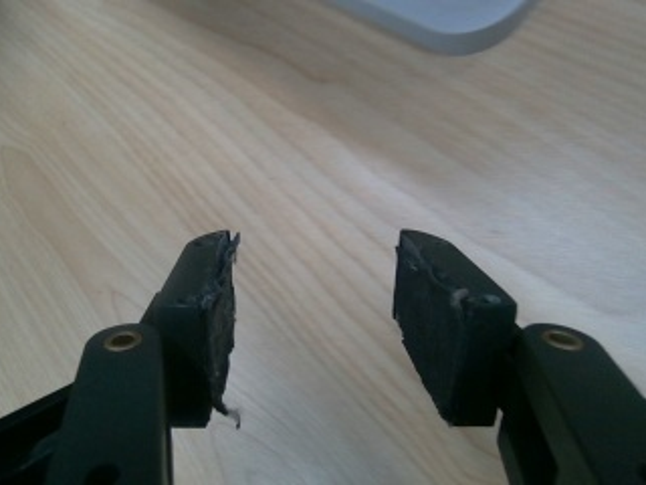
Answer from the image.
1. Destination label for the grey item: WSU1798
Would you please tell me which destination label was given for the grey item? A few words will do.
WSU1798
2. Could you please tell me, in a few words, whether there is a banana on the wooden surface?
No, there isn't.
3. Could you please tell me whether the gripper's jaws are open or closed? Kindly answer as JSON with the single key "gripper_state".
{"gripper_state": "open"}
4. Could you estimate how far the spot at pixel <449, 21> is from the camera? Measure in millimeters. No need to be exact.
It's roughly 156mm from the lens.
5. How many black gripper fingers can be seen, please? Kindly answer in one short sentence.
There are two black gripper fingers.
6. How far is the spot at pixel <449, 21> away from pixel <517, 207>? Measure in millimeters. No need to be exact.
Looks like 68mm.
